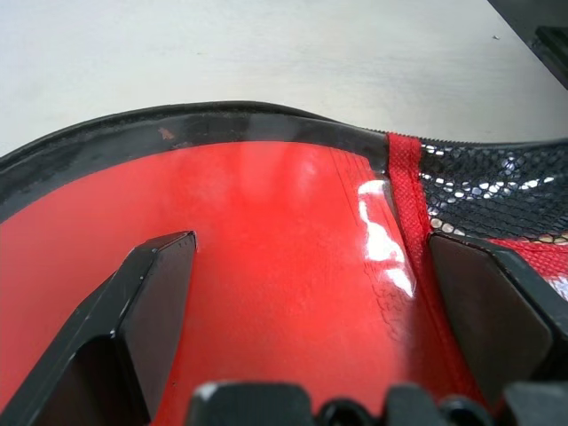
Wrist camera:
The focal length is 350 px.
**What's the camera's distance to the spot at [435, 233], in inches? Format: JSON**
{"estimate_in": 4.0}

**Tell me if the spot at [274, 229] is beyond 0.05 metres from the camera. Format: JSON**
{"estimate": true}

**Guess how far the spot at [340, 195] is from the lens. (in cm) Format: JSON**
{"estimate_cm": 11.8}

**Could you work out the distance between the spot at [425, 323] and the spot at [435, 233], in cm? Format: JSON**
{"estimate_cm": 2.6}

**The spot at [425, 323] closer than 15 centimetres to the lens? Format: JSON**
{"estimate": true}

